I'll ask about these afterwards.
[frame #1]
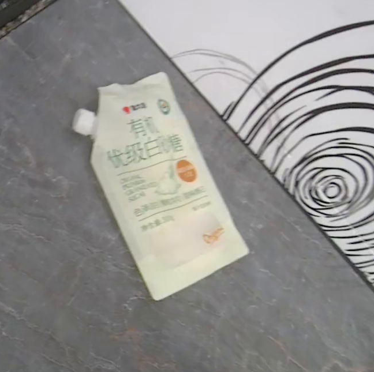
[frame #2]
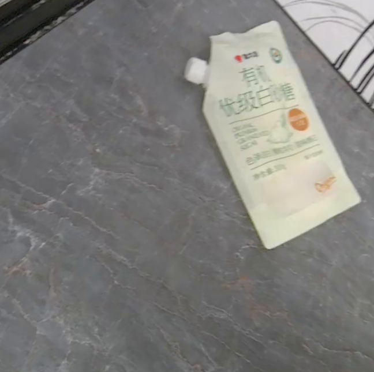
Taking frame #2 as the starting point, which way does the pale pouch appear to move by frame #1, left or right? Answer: Left
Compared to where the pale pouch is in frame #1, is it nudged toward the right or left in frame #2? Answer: Right
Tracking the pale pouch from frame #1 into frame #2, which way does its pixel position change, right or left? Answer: Right
